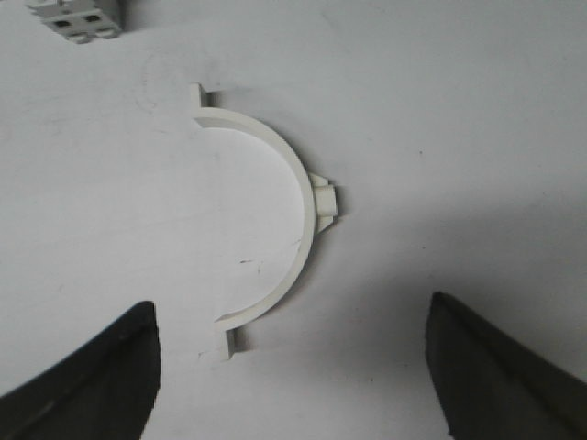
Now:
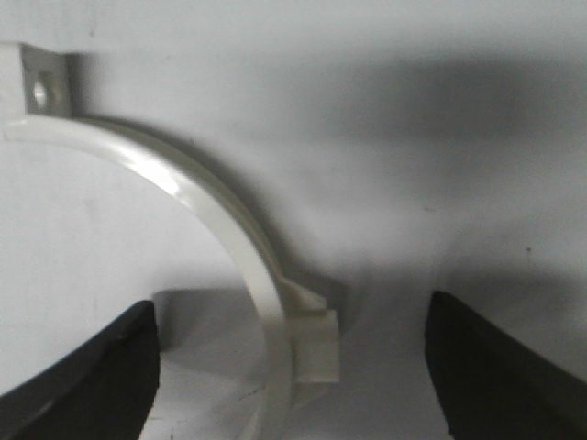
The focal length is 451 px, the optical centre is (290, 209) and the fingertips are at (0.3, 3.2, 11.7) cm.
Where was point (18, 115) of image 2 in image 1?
[198, 107]
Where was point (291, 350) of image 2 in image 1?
[315, 202]
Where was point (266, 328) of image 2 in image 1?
[303, 194]
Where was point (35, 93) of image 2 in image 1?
[202, 101]
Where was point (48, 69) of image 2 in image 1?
[204, 96]
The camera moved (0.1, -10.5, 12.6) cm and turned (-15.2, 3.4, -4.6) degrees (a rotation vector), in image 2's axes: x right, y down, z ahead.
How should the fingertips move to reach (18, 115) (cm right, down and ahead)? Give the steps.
Match in image 1: (198, 107)
Lens distortion: small
Without the rotation = (198, 107) rotated by (15.2, -3.4, 4.6) degrees = (173, -42)
Parallax in y = -42 - 115 = -157 px
Pixels from centre = -42 - 209 = -251 px
Depth = (focal length · move down - pixels from centre · move ahead) / parallax = (451 · (-10.5) - (-251) · 12.6) / (-157) = (-4735.5 - (-3162.6)) / (-157) = -1572.9 / (-157) = 10.0 cm
Right of the camera = (x - centre x) · depth / focal length = (18 - 290) · 10.0 / 451 = -6.0 cm
Down from the camera = (y - centre y) · depth / focal length = (115 - 209) · 10.0 / 451 = -2.1 cm
From the fingertips = (right, down, depth) - fingertips = (-6.0, -2.1, 10.0) - (0.3, 3.2, 11.7) = (-6.3, -5.3, -1.7) cm
Between the fingers? no
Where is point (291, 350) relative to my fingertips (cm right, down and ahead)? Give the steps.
Match in image 1: (315, 202)
Lens distortion: small
Without the rotation = (315, 202) rotated by (15.2, -3.4, 4.6) degrees = (294, 80)
Parallax in y = 80 - 350 = -270 px
Pixels from centre = 80 - 209 = -129 px
Depth = (focal length · move down - pixels from centre · move ahead) / parallax = (451 · (-10.5) - (-129) · 12.6) / (-270) = (-4735.5 - (-1625.4)) / (-270) = -3110.1 / (-270) = 11.5 cm
Right of the camera = (x - centre x) · depth / focal length = (291 - 290) · 11.5 / 451 = 0.0 cm
Down from the camera = (y - centre y) · depth / focal length = (350 - 209) · 11.5 / 451 = 3.6 cm
From the fingertips = (right, down, depth) - fingertips = (0.0, 3.6, 11.5) - (0.3, 3.2, 11.7) = (-0.3, 0.4, -0.2) cm
Between the fingers? yes
